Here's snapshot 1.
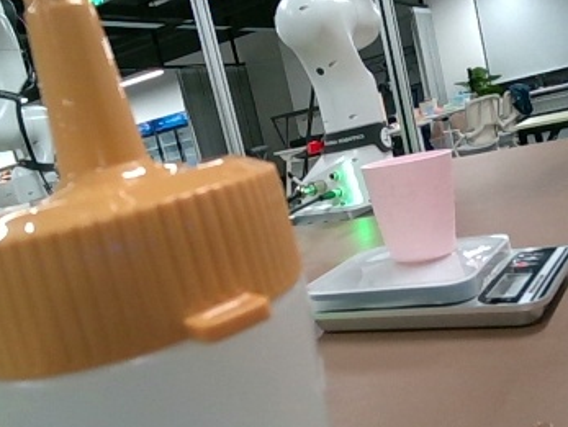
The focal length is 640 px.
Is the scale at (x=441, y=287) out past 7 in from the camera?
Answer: yes
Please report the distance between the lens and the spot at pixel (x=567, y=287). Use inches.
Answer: 18.7 in or so.
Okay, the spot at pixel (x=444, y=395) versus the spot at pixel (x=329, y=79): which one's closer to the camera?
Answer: That's the spot at pixel (x=444, y=395).
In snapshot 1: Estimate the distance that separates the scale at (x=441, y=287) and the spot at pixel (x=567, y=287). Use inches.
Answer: They're about 4.5 in apart.
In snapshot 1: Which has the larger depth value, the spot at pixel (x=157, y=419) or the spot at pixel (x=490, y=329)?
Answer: Looks like the spot at pixel (x=490, y=329).
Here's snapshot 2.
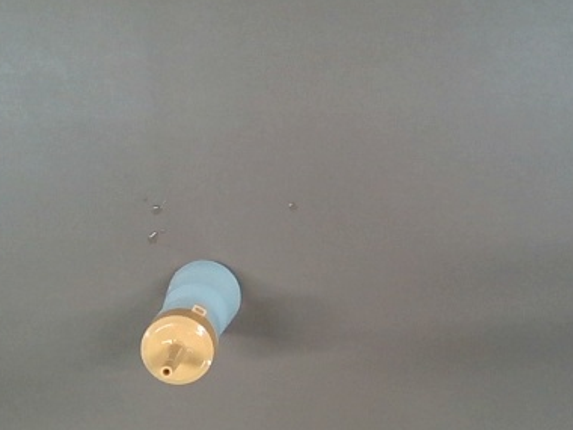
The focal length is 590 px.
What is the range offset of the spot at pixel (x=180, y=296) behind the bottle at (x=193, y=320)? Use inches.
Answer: Roughly 2.8 in farther from the camera.
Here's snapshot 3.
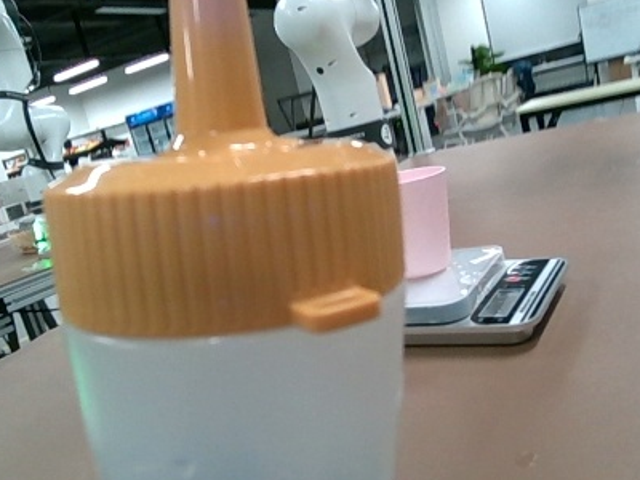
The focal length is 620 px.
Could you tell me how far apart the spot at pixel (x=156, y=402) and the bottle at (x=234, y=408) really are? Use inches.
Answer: 0.4 in or so.
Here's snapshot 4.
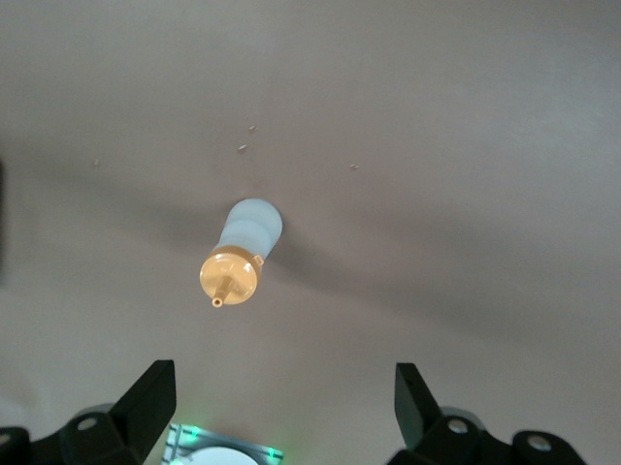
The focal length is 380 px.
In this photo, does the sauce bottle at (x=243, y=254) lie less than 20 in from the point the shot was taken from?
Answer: yes
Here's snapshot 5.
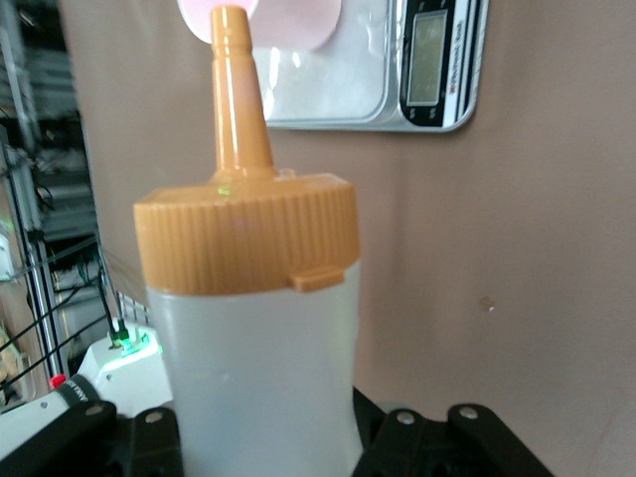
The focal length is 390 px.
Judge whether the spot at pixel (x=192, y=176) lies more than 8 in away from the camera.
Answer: yes
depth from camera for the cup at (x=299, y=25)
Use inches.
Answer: 9.5 in from the camera.
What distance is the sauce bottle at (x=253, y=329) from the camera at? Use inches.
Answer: About 3.4 in.
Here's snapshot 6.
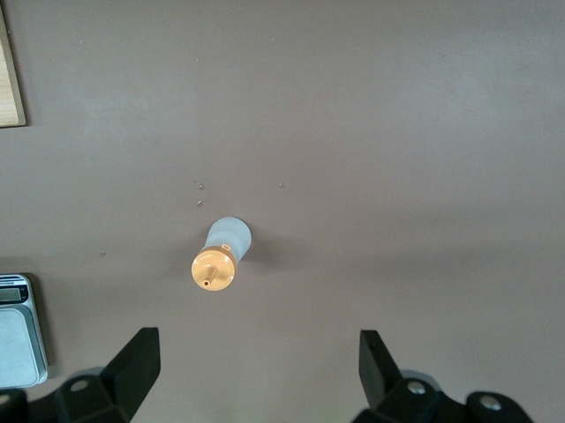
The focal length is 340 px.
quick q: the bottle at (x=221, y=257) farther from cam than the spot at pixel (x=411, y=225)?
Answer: no
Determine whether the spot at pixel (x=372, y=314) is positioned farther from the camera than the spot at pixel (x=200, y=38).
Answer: yes
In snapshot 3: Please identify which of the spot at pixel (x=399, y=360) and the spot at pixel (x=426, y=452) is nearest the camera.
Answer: The closer one is the spot at pixel (x=399, y=360).
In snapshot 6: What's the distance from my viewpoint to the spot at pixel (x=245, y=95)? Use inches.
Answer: Roughly 20.9 in.
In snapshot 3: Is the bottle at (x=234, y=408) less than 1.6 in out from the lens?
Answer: no
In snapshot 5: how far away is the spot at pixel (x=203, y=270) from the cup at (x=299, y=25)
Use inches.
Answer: approx 8.5 in
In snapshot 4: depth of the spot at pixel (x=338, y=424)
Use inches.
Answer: Somewhere near 23.8 in.
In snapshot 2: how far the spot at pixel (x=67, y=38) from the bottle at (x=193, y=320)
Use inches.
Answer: I get 12.3 in.
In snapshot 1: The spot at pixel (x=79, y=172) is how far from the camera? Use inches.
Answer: 3.4 in or so.
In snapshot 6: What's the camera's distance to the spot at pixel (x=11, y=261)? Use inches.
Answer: Estimated at 22.8 in.
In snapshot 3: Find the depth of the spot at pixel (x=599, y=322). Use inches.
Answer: About 17.2 in from the camera.
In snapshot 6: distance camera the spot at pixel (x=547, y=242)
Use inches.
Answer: It's about 22.8 in away.
